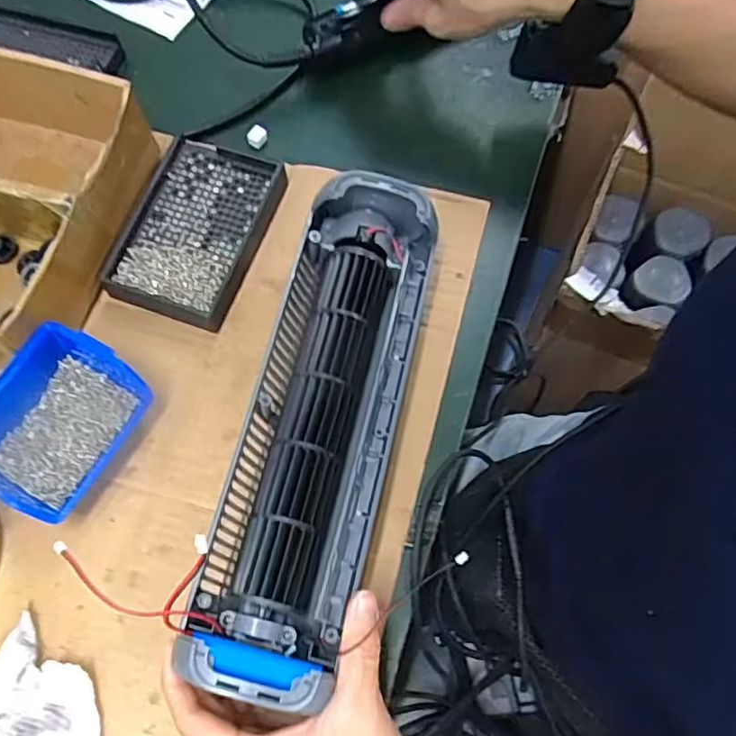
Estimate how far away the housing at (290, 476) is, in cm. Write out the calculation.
Edges: (382, 174), (242, 704)
Real span ≈ 31.7 cm
Span in the image = √((382 - 242)² + (704 - 174)²) = 548 px
Focal length ≈ 610 px
Distance from the camera = focal length × real span / span in the image = 610 × 31.7 / 548 = 35.3 cm
